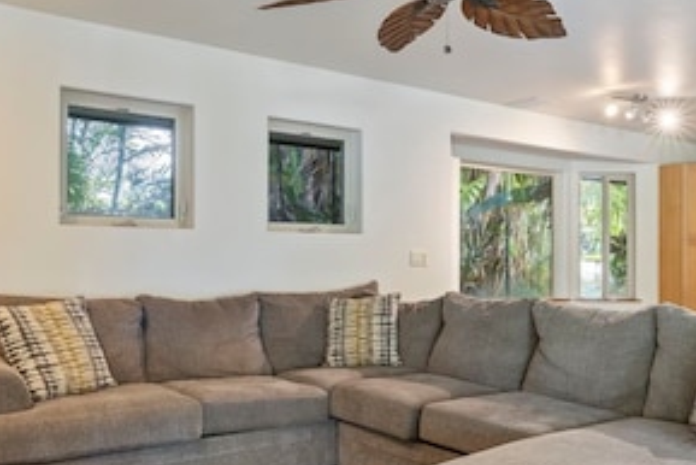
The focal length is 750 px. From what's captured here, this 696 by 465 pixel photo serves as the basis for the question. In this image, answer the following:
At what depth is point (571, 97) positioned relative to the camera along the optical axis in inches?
223

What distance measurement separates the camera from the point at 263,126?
479 cm

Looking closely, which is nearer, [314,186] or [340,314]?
[340,314]

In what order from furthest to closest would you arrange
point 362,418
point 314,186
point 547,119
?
point 547,119 → point 314,186 → point 362,418

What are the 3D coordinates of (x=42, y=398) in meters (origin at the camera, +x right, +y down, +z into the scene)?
(-1.26, 0.71, 3.23)

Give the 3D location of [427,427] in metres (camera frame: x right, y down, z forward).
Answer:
(0.34, 0.83, 3.10)

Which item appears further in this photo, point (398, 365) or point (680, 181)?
point (680, 181)

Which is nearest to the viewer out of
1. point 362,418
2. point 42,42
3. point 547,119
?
point 362,418

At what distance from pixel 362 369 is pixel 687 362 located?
1.87 metres

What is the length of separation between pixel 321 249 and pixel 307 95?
1.00 m

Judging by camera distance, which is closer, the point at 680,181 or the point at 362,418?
the point at 362,418

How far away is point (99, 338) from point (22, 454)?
891 millimetres

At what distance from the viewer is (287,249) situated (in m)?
4.83

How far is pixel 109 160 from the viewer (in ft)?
14.5

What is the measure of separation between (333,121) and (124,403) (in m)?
2.58

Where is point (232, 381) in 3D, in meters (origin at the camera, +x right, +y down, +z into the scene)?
(-0.56, 0.75, 3.74)

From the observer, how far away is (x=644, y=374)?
9.42ft

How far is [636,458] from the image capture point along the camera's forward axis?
205cm

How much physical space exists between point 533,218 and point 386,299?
3.05 meters

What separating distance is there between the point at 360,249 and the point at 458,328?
1462 mm

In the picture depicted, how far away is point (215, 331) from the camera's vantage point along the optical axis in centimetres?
404

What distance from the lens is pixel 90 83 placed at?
4233mm

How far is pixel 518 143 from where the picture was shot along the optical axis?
6197 millimetres
